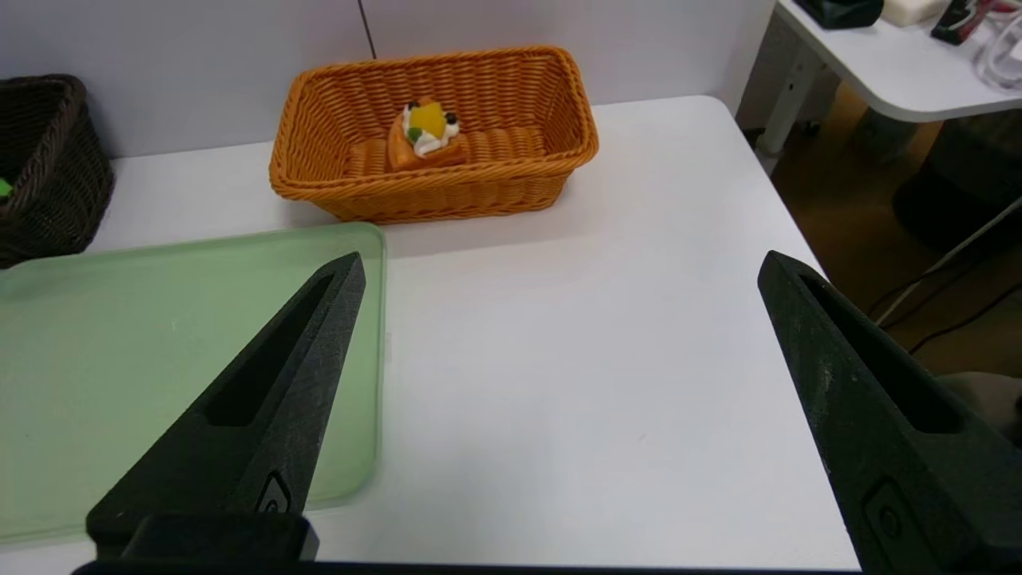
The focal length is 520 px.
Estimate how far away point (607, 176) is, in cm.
56.0
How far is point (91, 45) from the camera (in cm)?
50.7
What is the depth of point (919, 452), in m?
0.068
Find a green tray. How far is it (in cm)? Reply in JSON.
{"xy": [129, 322], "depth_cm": 47.1}
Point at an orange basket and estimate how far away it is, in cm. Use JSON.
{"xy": [512, 90], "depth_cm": 57.4}
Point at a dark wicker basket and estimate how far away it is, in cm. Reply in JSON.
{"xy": [54, 164], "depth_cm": 46.7}
